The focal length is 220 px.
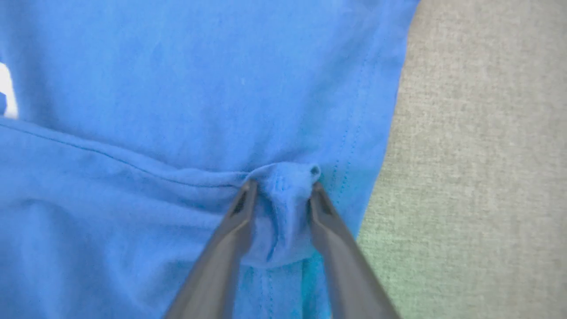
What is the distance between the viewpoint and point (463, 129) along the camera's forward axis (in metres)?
0.10

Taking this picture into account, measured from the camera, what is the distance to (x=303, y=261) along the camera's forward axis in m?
0.10

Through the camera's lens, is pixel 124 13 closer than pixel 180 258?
No

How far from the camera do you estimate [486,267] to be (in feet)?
0.32

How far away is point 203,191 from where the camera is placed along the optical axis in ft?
0.32

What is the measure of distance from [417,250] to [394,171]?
0.04 m

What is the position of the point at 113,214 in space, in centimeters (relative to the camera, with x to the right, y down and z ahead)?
(-7.4, 2.5, 9.4)

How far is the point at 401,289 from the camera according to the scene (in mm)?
97

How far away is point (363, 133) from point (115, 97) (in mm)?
121

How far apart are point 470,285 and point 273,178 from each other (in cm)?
10.4

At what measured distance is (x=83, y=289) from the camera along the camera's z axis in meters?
0.09

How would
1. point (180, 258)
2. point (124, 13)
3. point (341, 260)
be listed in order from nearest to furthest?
point (341, 260)
point (180, 258)
point (124, 13)

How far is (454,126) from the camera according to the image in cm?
10.3

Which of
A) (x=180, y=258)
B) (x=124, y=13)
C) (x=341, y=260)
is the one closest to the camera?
(x=341, y=260)

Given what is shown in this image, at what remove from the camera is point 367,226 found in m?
0.10

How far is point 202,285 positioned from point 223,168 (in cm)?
5.1

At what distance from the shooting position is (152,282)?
0.09 m

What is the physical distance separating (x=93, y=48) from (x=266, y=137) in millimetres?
103

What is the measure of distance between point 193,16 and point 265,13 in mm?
37

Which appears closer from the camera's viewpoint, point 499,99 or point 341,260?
point 341,260

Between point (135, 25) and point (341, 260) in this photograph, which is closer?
point (341, 260)

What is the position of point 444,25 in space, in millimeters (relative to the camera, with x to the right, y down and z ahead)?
(87, -71, 112)

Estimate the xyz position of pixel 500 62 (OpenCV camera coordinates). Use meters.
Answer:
(0.115, -0.050, 0.109)
